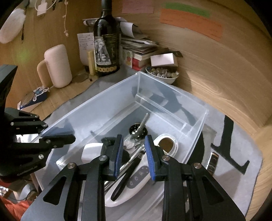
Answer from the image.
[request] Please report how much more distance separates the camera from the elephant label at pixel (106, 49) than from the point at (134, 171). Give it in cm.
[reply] 10.1
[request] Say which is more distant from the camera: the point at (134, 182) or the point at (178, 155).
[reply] point at (178, 155)
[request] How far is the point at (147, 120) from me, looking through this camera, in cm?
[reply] 22.6
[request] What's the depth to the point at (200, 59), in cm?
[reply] 25.1
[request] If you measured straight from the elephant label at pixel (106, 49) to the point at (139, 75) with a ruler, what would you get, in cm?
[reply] 12.3
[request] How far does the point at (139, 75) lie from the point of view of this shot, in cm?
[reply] 21.8
